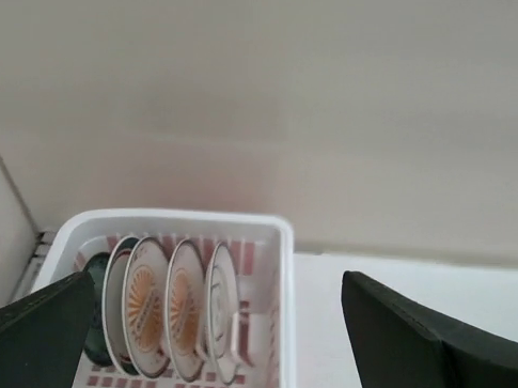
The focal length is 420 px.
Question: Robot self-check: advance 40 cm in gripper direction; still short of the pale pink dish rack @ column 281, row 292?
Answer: No

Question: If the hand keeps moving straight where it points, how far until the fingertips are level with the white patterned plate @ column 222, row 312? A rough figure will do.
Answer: 19 cm

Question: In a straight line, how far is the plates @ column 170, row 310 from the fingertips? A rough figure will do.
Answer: 36 cm

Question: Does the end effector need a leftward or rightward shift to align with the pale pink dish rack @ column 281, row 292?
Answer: Right

